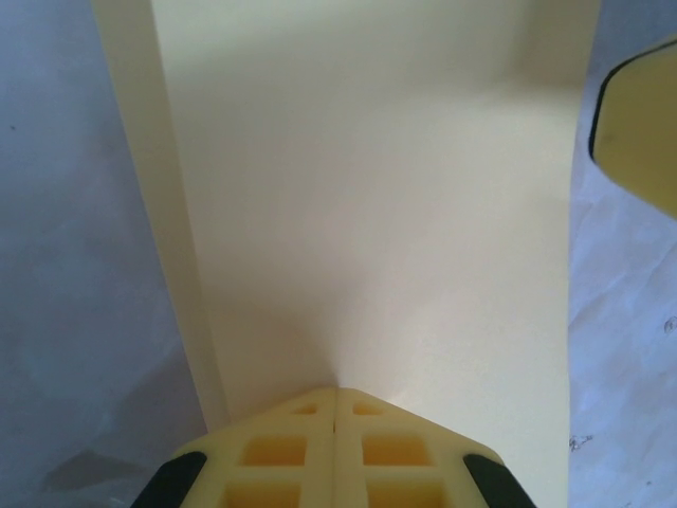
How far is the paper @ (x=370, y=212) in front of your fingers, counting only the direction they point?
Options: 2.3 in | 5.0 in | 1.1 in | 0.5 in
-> 0.5 in
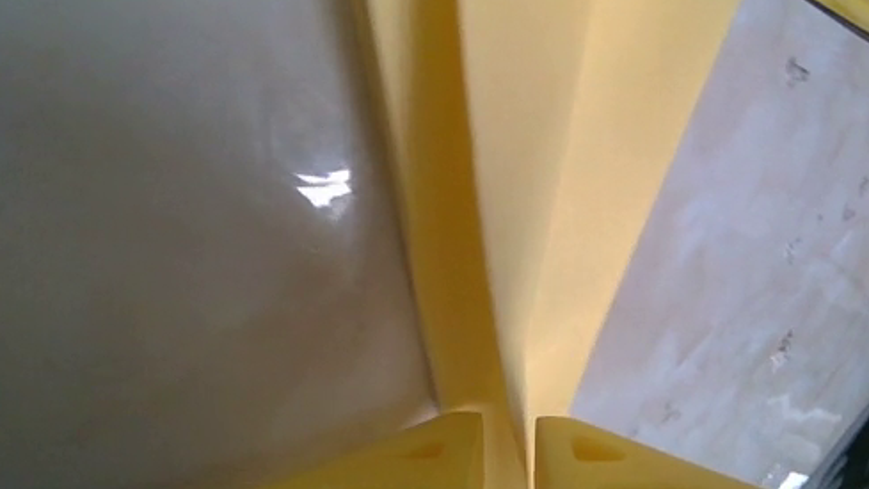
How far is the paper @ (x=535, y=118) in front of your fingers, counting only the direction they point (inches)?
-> 0.4 in.
